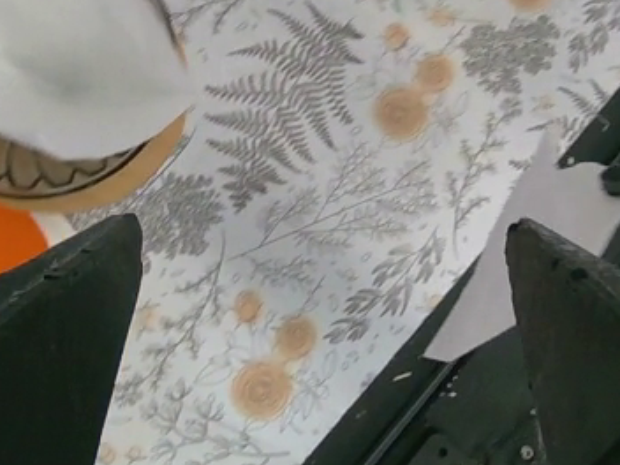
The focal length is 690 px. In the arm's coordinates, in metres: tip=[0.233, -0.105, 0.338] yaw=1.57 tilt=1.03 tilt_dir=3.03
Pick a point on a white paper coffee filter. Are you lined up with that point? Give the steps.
White paper coffee filter: at (6, 29)
Going straight down, the gripper lands at: (229, 244)
Error right in the image ≈ -0.101 m
Error up in the image ≈ 0.079 m
Image right, in the arm's axes = (cos(yaw), sin(yaw)) = (cos(1.57), sin(1.57)) = (0.001, 1.000)
Image up, in the arm's axes = (-sin(yaw), cos(yaw)) = (-1.000, 0.001)
Move = error right × image right + error up × image up = -0.101 × (0.001, 1.000) + 0.079 × (-1.000, 0.001) = (-0.079, -0.101) m
Goal = tip + move = (0.233, -0.105) + (-0.079, -0.101) = (0.154, -0.206) m
Distance to move = √((-0.079)² + (-0.101)²) = 0.128 m
Lined up (within 0.02 m)? 0.128 ≥ 0.02, so no
